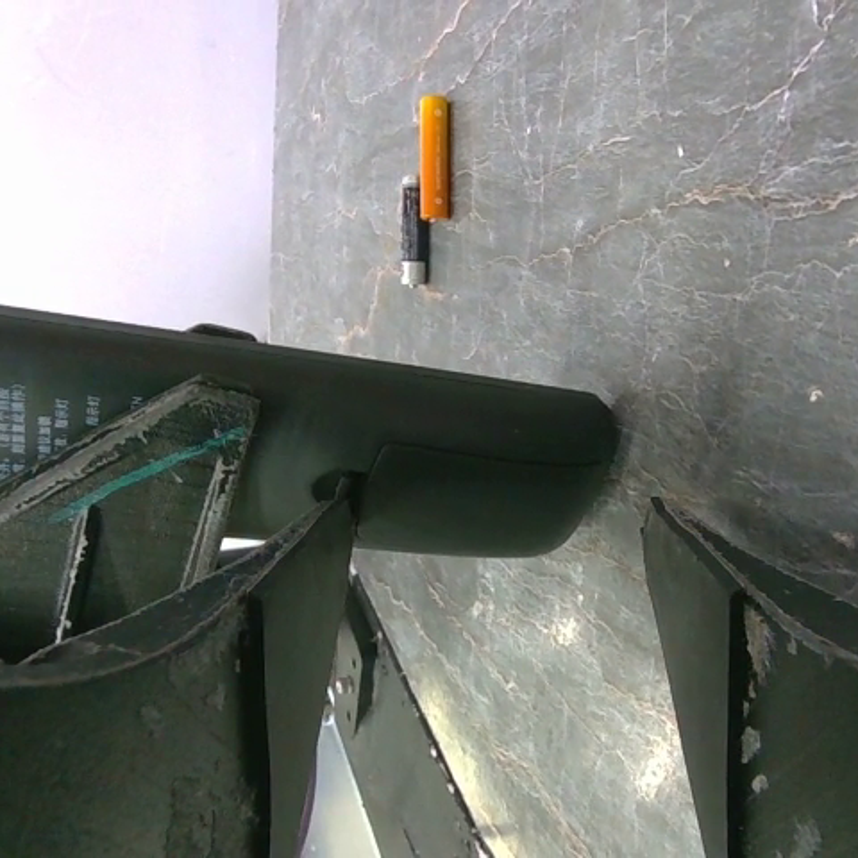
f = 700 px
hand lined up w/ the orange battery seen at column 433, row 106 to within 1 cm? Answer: Nope.
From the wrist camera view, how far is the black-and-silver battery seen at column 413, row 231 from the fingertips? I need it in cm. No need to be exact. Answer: 16 cm.
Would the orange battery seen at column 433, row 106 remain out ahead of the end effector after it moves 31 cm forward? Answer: Nope.
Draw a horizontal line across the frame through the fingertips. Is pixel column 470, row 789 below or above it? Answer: Below.
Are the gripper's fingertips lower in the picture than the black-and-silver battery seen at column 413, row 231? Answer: Yep.
